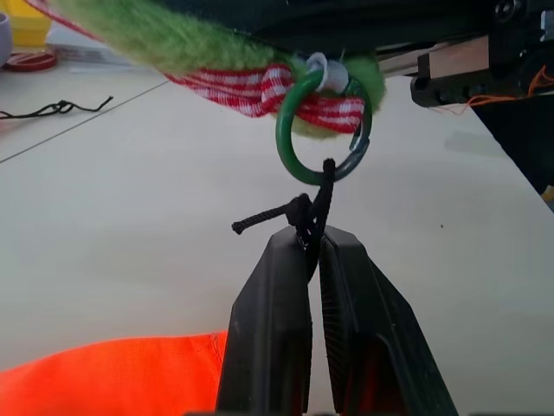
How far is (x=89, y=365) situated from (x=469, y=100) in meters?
0.148

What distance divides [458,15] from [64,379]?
154 mm

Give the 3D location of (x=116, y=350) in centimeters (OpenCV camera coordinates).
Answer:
(-5.9, 5.2, 12.6)

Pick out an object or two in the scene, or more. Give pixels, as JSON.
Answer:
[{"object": "green ring", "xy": [322, 131]}]

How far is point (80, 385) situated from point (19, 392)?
17 millimetres

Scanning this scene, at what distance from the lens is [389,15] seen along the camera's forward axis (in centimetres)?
6.6

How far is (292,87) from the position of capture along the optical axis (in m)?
0.065

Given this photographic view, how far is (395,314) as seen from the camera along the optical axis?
0.064m

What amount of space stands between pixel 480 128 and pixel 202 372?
0.397 m

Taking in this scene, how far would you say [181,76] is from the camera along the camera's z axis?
66mm

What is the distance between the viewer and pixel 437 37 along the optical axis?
74 mm

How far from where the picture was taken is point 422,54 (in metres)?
0.091

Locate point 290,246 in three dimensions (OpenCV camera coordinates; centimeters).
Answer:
(0.4, 0.9, 8.1)

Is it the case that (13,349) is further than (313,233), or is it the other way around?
(13,349)

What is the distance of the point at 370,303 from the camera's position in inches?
2.56

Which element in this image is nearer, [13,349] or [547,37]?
[547,37]

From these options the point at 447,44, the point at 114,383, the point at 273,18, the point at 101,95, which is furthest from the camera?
the point at 101,95

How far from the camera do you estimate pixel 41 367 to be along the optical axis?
116 mm
